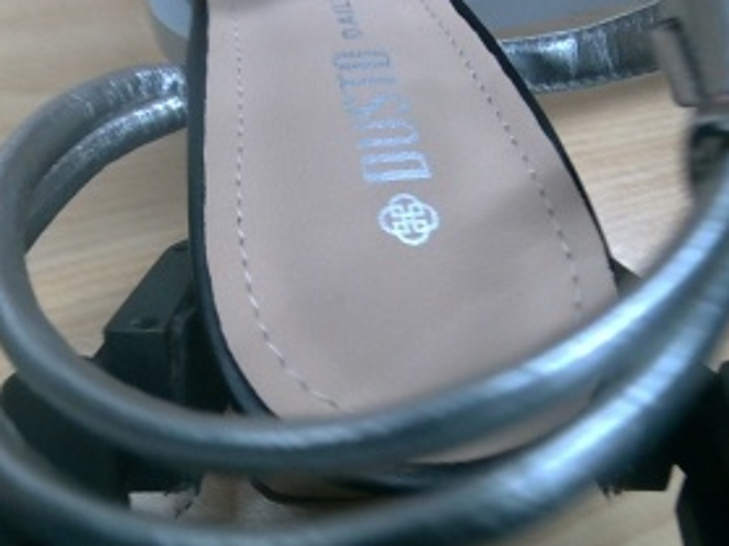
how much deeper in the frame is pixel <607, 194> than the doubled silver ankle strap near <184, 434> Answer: Estimated 9.0 cm.
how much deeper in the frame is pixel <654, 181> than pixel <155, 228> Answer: Estimated 2.2 cm.
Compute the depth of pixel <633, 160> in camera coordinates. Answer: Roughly 15.0 cm.
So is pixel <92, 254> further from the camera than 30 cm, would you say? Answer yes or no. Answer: no
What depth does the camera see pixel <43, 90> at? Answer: Pixel <43, 90> sits about 14.0 cm away.
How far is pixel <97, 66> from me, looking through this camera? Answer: Depth: 14.6 cm.
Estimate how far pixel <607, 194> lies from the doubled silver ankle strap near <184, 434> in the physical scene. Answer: They're about 12.4 cm apart.
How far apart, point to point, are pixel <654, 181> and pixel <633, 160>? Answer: 0.8 cm or so.
